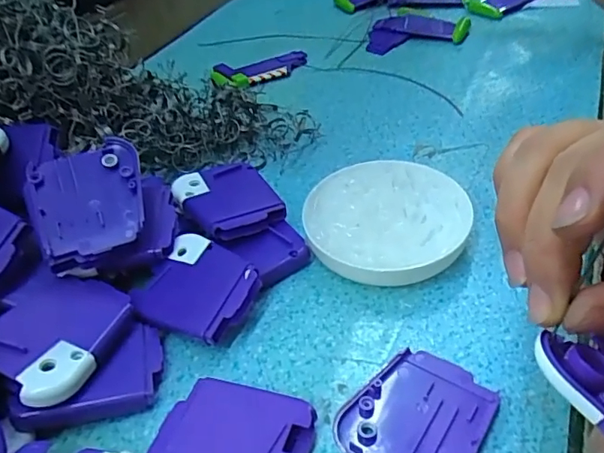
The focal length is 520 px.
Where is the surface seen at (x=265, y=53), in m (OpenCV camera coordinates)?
(-0.035, -0.164, 0.497)

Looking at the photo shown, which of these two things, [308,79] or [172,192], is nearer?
[172,192]

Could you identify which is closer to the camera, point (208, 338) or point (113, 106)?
point (208, 338)

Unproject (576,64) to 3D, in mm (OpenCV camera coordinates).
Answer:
(231, -137, 429)

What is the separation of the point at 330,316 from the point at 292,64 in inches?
11.33

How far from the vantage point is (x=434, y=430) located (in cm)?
20.8

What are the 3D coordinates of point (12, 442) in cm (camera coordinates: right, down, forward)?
(-11.8, 8.8, 21.8)

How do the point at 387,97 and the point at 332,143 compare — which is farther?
the point at 387,97

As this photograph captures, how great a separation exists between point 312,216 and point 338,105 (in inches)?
6.39

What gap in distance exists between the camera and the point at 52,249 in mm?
254

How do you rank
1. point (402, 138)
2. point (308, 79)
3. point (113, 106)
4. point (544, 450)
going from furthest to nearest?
point (308, 79)
point (402, 138)
point (113, 106)
point (544, 450)

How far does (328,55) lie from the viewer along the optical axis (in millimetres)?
490

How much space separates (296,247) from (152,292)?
0.255 ft

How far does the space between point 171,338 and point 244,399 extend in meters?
0.060

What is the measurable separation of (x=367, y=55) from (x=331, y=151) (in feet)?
0.525

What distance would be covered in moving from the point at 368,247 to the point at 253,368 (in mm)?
85

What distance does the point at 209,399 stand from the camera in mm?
225

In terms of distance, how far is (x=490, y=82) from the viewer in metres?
0.420

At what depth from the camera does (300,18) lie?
542mm

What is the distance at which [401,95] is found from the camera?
421 mm

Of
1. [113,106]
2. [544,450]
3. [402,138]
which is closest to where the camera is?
[544,450]

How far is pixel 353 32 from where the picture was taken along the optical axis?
20.42 inches

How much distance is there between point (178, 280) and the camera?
0.267 m
